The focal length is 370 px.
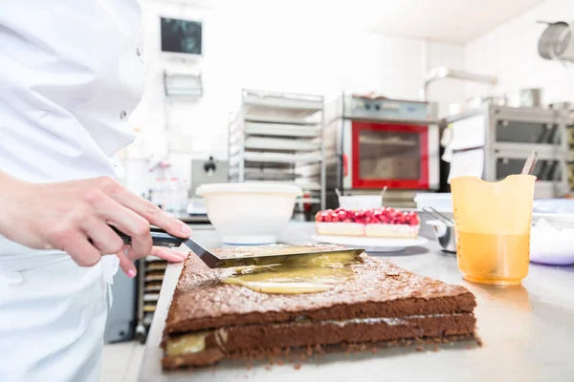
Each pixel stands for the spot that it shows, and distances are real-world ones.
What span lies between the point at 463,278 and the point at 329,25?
4.07m

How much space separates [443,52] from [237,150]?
3.17m

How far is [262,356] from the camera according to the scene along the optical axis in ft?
1.27

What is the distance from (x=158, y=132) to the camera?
12.0 feet

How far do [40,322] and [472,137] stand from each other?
333cm

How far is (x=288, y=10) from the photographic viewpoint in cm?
387

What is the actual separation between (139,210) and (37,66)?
0.49m

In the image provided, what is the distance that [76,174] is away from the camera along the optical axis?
84 cm

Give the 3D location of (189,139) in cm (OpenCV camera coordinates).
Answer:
(-100, -53, 380)

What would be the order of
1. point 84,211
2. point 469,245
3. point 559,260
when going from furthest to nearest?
1. point 559,260
2. point 469,245
3. point 84,211

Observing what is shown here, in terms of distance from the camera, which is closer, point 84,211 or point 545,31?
point 84,211

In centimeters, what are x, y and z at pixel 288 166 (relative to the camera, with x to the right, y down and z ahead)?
(1, -22, 331)

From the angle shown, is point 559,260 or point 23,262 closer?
point 23,262

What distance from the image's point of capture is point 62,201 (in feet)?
1.59

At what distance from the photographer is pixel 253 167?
125 inches

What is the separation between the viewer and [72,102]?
2.76 feet

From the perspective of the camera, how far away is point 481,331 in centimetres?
46

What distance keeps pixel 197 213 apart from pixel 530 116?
2.88 meters

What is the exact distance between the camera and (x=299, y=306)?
0.41 metres

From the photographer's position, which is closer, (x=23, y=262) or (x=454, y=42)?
(x=23, y=262)

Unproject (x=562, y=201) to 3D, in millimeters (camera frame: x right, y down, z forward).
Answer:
(1410, 51, 1898)

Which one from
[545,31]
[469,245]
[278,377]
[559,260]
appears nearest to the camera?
[278,377]

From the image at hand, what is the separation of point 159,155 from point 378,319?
346 cm
